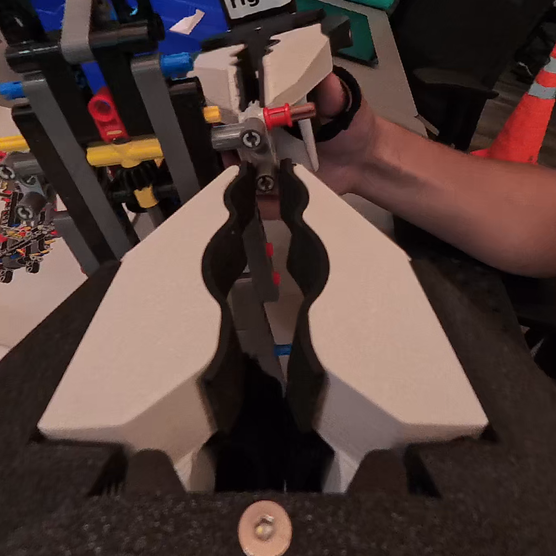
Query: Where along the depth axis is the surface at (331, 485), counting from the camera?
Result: 10.5 inches
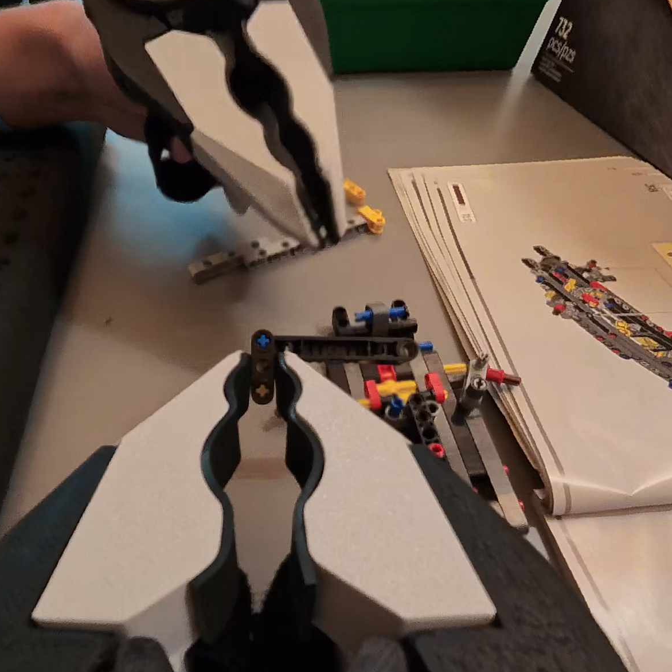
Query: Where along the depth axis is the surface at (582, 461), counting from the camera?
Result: 8.1 inches
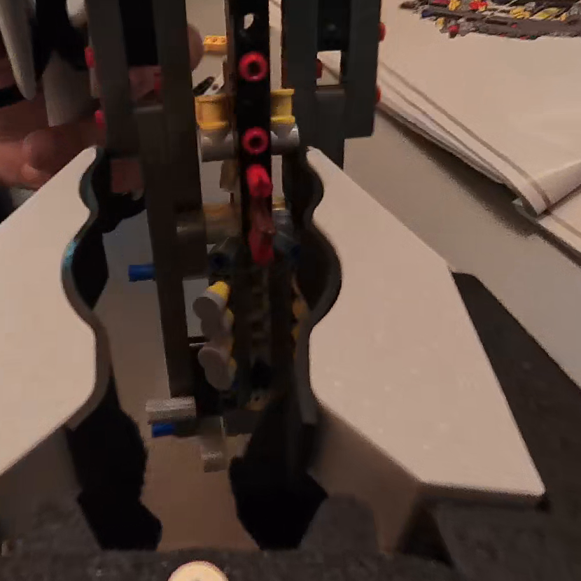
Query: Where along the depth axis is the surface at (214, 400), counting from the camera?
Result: 6.2 inches
